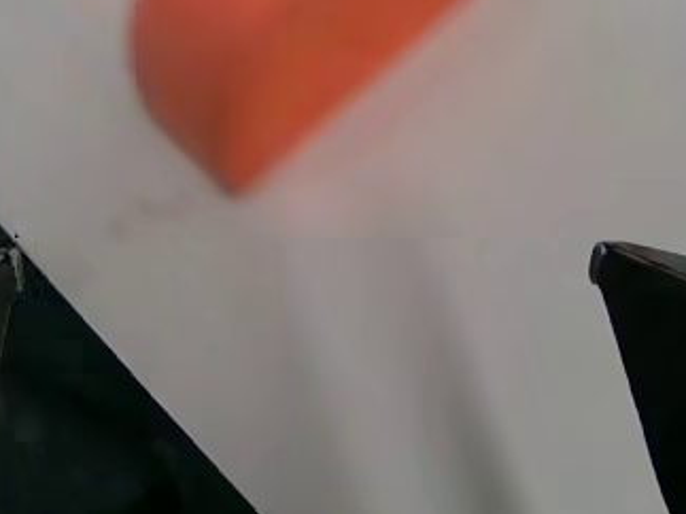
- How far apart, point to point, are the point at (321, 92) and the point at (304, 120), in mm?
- Looks like 9 mm.
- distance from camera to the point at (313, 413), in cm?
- That's 19.9 cm.
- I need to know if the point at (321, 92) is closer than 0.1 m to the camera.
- no
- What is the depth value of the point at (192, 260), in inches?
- 8.9 in from the camera.
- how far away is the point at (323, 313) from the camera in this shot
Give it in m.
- The camera is 0.211 m from the point at (323, 313).
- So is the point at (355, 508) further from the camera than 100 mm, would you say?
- yes
